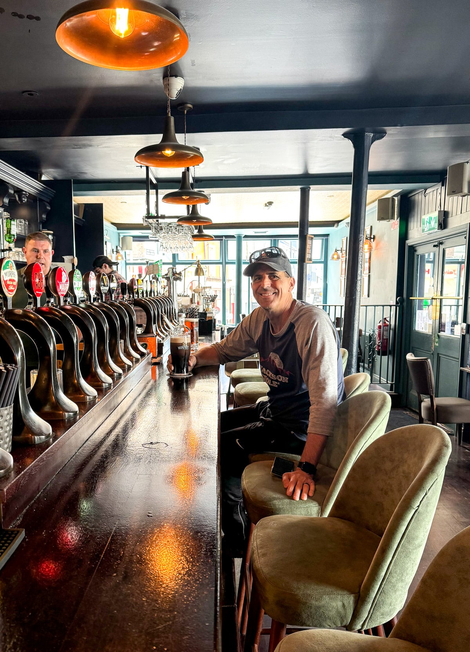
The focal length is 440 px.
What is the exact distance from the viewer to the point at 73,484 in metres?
1.11

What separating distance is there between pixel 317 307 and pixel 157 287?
12.3ft

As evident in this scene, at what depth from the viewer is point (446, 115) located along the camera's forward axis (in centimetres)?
394

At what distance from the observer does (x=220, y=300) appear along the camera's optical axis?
541 inches

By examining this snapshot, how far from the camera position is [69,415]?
49.5 inches

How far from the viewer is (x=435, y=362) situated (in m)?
5.84

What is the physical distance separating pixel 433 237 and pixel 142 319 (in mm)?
4470

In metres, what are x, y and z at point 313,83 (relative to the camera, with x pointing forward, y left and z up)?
(3.65, -0.64, 1.99)

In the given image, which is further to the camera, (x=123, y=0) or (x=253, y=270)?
(x=253, y=270)

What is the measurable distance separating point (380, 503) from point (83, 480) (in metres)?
0.85

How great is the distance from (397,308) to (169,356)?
531 centimetres

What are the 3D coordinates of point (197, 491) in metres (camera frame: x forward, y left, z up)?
(1.06, 0.09, -0.40)

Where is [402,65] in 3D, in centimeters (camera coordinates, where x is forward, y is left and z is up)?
(330, -124, 193)

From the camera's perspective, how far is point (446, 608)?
0.90 m

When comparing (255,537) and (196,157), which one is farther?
(196,157)

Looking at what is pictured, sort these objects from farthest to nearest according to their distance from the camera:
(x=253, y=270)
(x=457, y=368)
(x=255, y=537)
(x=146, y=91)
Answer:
(x=457, y=368) → (x=146, y=91) → (x=253, y=270) → (x=255, y=537)

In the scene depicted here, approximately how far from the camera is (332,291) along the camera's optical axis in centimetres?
1252

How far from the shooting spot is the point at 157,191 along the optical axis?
240 inches

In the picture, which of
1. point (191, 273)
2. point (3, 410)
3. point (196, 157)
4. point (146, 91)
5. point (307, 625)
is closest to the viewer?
point (3, 410)

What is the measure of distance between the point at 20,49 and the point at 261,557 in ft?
11.5

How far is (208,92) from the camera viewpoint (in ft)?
12.5

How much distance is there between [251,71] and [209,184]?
3.40 metres

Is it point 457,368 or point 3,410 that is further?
point 457,368
